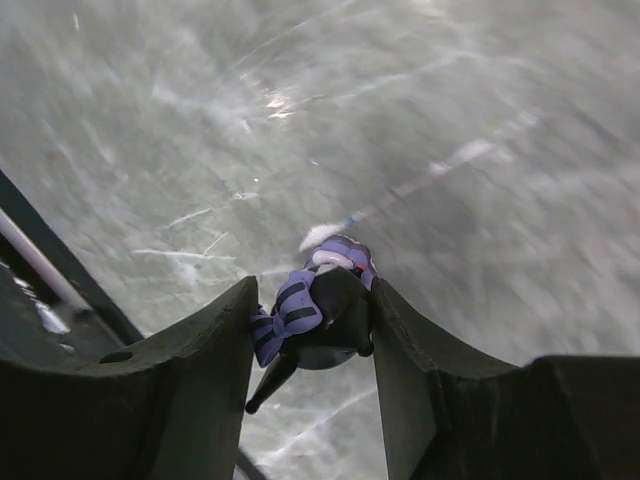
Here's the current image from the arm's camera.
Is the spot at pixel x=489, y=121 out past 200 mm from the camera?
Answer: No
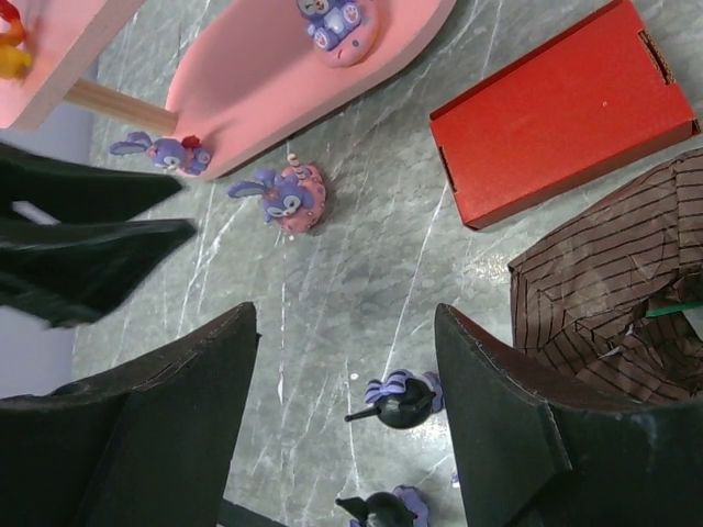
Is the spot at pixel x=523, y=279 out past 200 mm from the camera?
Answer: No
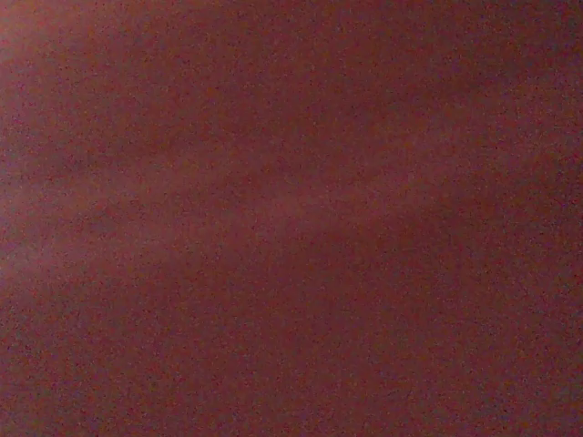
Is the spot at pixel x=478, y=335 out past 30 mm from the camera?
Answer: No
